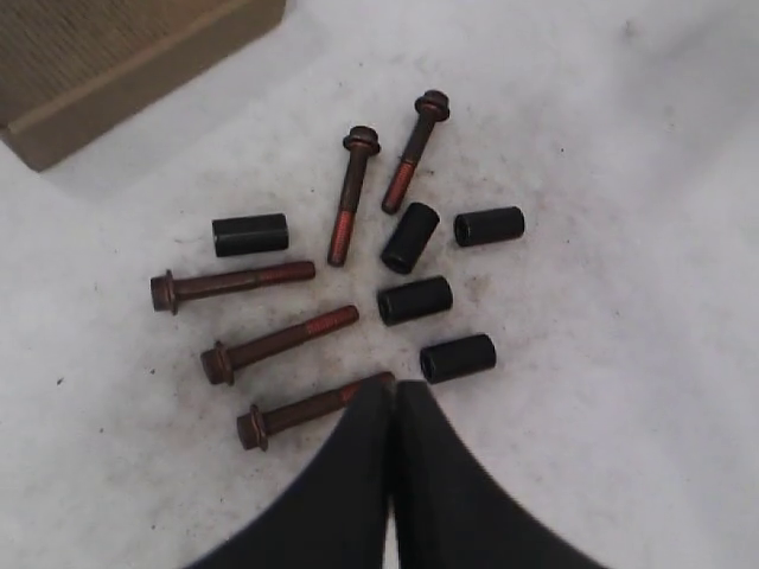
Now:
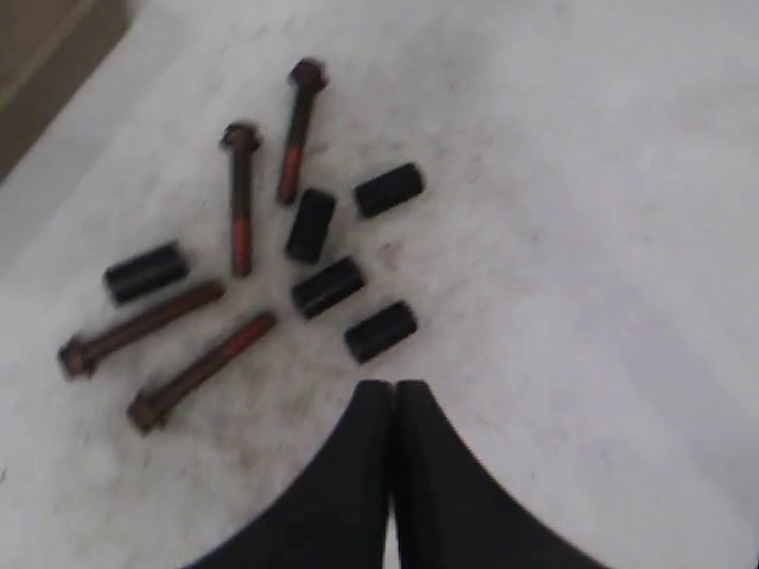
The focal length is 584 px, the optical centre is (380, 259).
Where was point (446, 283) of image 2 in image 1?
[529, 330]
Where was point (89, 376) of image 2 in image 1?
[172, 312]
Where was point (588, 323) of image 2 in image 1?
[657, 411]
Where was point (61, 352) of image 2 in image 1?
[153, 281]
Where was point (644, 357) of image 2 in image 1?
[704, 462]
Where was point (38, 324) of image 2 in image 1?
[133, 249]
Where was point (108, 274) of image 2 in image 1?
[220, 220]
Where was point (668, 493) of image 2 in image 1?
out of view
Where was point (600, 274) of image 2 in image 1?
[678, 367]
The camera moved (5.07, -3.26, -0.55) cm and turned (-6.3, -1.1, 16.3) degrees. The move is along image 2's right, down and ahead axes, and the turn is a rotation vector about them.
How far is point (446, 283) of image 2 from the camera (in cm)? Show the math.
Same point in image 1: (529, 330)
Lens distortion: small
Without the rotation = (529, 330) rotated by (6.3, 1.1, -16.3) degrees = (545, 220)
Disparity in x = 545 − 446 = 99 px
Pixels from centre = 545 − 380 = 165 px
Depth = (focal length × move right − pixels from centre × move ahead) ÷ disparity = (584 × 5.07 − 165 × (-0.55)) ÷ 99 = (2960.88 − (-90.75)) ÷ 99 = 3051.63 ÷ 99 = 30.8 cm
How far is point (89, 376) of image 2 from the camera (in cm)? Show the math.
Same point in image 1: (172, 312)
Lens distortion: small
Without the rotation = (172, 312) rotated by (6.3, 1.1, -16.3) degrees = (200, 302)
Disparity in x = 200 − 89 = 111 px
Pixels from centre = 200 − 380 = -180 px
Depth = (focal length × move right − pixels from centre × move ahead) ÷ disparity = (584 × 5.07 − (-180) × (-0.55)) ÷ 111 = (2960.88 − 99) ÷ 111 = 2861.88 ÷ 111 = 25.8 cm
